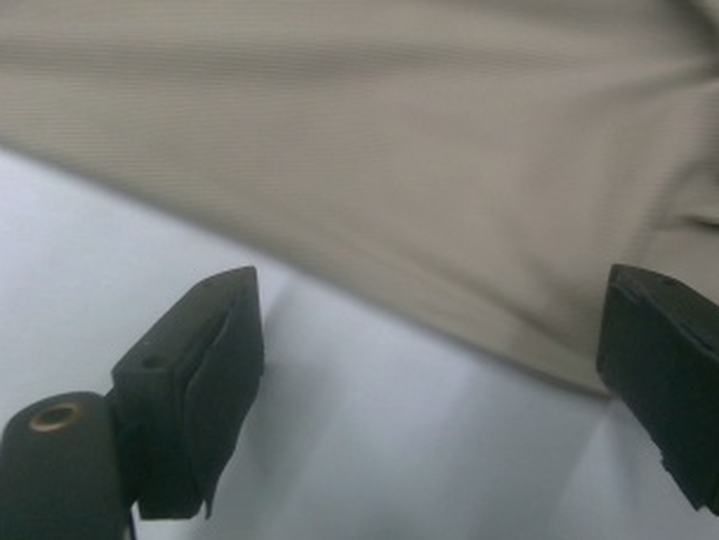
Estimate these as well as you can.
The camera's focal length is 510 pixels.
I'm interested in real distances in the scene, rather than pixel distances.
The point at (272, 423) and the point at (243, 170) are 61 mm apart.
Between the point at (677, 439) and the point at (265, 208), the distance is 94 mm.
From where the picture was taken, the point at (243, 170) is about 126 mm away.
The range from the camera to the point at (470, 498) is 98 mm.
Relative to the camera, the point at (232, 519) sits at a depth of 96 mm.
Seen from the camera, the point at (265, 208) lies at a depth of 122 mm.
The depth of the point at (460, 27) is 146 mm.
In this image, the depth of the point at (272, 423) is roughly 102 mm.
